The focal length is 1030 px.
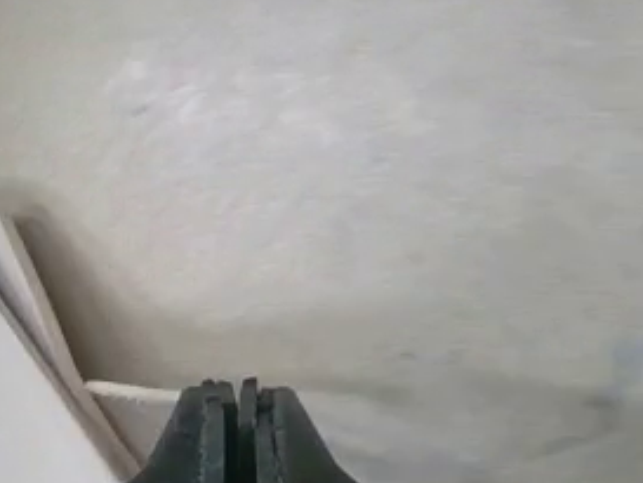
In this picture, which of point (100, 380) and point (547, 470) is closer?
point (547, 470)

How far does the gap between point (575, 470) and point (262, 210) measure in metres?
0.071

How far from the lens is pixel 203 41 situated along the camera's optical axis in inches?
7.73

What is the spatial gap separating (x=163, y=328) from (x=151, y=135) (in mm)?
38

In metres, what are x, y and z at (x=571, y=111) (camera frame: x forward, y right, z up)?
(0.172, 0.041, 0.022)

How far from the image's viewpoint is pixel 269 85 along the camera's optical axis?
19.2cm

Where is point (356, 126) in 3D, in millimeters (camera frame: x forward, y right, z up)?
(186, 6, 21)

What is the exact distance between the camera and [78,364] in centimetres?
21.0

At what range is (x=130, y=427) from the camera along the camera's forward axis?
0.656 ft

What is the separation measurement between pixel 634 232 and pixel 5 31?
13.3 cm

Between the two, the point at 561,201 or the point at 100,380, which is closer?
the point at 561,201

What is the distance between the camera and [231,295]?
0.196 metres

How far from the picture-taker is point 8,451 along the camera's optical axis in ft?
0.647

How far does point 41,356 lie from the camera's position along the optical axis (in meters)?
0.194

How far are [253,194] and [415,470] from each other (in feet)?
0.191

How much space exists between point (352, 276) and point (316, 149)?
0.079ft

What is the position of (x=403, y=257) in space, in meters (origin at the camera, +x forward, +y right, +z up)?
(0.184, 0.014, -0.003)

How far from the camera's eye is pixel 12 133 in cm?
21.4

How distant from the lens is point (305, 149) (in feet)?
0.622
